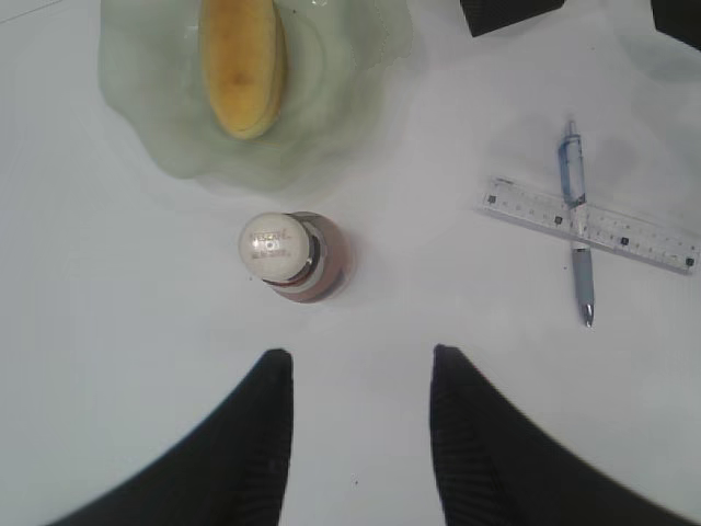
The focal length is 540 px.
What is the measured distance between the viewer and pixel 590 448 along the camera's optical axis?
387 millimetres

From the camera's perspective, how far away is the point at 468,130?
16.15 inches

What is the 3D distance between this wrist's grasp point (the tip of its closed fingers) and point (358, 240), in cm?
29.2

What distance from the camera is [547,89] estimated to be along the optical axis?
0.408 m

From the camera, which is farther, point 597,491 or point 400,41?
point 400,41

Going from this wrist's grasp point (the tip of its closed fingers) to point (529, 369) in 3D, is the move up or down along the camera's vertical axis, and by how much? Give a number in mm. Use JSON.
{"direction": "down", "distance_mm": 59}

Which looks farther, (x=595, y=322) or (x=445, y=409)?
(x=595, y=322)

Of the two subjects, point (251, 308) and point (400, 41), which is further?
point (251, 308)

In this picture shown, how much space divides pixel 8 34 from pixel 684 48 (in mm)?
530

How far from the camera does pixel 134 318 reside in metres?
0.420

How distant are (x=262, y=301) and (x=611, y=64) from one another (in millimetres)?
317

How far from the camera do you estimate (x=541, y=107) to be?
407 mm

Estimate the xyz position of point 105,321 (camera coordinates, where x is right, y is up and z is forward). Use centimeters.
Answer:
(-19.1, -5.9, 42.1)

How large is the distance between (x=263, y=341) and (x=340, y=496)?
0.415 ft

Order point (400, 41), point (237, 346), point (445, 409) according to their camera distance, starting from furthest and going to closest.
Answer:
point (237, 346)
point (400, 41)
point (445, 409)

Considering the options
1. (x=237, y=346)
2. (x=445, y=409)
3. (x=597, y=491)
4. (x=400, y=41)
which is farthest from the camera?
(x=237, y=346)

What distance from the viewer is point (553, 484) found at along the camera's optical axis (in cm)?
7.0

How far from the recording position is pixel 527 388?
393 mm

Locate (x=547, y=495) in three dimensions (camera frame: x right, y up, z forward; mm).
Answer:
(24, -31, 67)

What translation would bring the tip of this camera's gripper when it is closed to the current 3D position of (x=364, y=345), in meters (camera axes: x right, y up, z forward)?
(0.007, -0.044, 0.283)

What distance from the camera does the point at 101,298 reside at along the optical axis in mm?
423

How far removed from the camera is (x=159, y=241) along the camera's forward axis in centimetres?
42.2

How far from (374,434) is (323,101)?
0.255 m

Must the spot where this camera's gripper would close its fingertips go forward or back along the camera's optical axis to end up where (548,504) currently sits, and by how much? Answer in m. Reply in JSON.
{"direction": "back", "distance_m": 0.056}

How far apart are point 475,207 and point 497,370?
0.398ft

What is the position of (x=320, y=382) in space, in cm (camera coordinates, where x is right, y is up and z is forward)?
(-2.3, -10.4, 40.4)

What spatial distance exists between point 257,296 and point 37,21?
29.0cm
